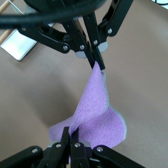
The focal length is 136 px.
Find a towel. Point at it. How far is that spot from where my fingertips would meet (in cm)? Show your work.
Where the fingertips would meet: pixel (71, 133), depth ≈ 16.4 cm
Towel: pixel (97, 112), depth ≈ 14.9 cm
Forward = object depth - fingertip depth = 14.9 - 16.4 = -1.5 cm
Right of the fingertips ≈ 2.9 cm
Down from the fingertips ≈ -2.9 cm
Distance = sqrt(forward^2 + right^2 + down^2) = sqrt((-1.5)^2 + 2.9^2 + (-2.9)^2) = 4.4 cm
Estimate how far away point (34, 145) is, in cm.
42.3
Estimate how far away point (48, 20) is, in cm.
9.1
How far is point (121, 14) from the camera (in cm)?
13.0
